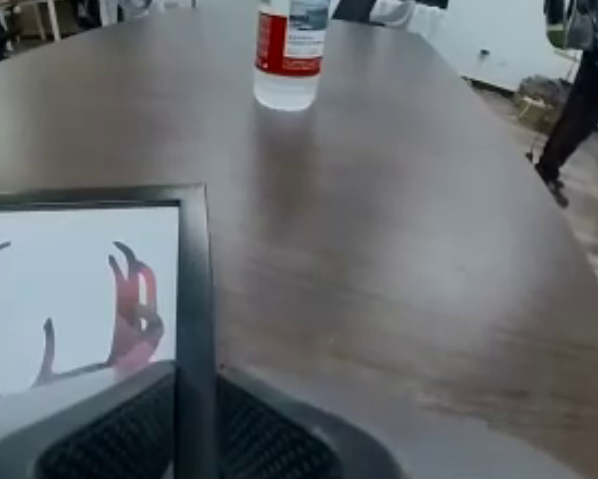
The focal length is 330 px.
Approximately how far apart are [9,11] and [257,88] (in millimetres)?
5290

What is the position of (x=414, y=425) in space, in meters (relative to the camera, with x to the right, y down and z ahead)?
(0.046, 0.070, 0.122)

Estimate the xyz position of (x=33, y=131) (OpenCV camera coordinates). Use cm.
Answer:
(-23.1, -9.5, 21.8)

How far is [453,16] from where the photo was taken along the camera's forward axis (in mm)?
2907

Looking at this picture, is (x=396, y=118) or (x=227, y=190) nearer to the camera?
(x=227, y=190)

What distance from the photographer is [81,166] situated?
19.4 cm

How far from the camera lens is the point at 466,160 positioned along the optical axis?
290 mm

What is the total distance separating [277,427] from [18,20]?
5.722 metres

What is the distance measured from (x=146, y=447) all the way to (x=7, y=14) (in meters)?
5.538

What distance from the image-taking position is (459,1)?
278.7cm

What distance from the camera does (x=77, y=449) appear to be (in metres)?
0.058

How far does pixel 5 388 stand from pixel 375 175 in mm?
251

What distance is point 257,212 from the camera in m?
0.192

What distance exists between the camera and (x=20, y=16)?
289.6cm

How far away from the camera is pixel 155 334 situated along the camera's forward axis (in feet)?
0.388

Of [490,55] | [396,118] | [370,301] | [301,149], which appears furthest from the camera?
[490,55]

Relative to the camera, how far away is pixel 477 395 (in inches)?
5.29

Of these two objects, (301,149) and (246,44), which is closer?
(301,149)

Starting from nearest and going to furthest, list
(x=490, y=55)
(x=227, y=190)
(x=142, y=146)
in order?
(x=227, y=190)
(x=142, y=146)
(x=490, y=55)

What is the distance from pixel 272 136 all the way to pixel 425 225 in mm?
136

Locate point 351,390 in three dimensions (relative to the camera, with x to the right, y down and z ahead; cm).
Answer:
(2.2, 5.8, 12.7)

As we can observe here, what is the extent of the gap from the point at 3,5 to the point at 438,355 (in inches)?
218.94

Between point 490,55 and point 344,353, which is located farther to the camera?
point 490,55
